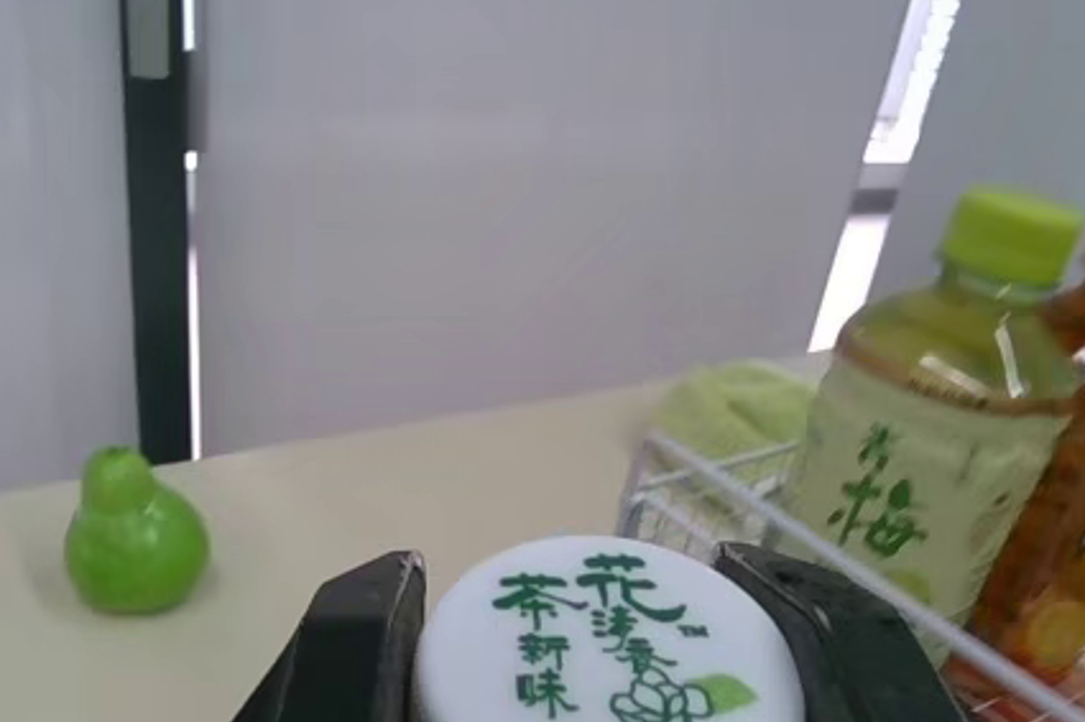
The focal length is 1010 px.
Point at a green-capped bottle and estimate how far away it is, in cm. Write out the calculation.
Pixel: (943, 404)
Opposite edges: (842, 329), (1055, 435)
Apparent size = √((1055 − 842)² + (435 − 329)²) = 238 px
Physical size ≈ 6.0 cm
Distance from the camera = focal length × physical size / apparent size = 1010 × 6.0 / 238 = 25.5 cm
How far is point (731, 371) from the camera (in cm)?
74.1
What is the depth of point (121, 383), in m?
0.774
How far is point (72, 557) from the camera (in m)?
0.524
